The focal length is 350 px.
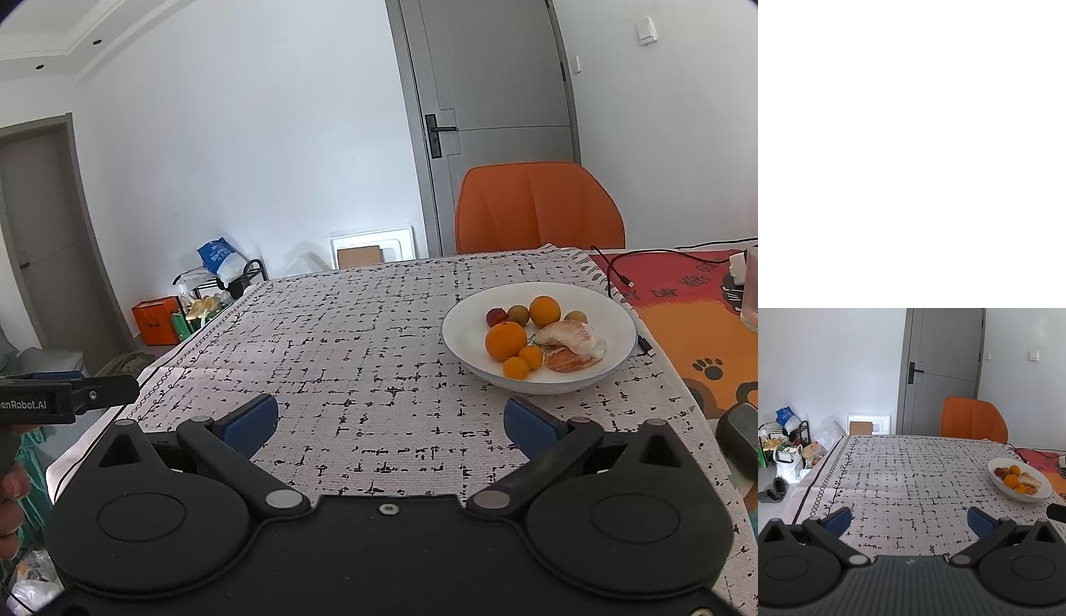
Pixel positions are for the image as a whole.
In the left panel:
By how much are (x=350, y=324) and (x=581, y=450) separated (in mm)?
424

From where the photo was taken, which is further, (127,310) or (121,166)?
(127,310)

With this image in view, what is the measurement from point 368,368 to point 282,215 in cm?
178.1

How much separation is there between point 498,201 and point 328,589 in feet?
3.038

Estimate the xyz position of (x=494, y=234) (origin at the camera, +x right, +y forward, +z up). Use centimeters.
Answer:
(26.4, 84.8, 19.5)

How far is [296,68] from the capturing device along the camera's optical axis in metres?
1.547

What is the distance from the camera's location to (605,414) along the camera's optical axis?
0.825ft

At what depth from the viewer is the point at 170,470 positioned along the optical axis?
0.187 ft

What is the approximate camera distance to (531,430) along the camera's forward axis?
10.2 cm

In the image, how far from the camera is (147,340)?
2305mm

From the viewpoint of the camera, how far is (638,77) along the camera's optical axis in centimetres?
78.6

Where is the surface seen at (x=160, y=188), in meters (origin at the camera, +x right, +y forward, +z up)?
(-1.560, 1.937, 0.846)

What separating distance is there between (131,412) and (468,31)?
1988mm

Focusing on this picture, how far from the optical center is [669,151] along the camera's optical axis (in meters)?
0.770

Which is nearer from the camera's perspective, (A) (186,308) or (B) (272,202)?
(B) (272,202)

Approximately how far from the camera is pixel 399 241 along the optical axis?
74.49 inches

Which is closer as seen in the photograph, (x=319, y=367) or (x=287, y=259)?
(x=319, y=367)
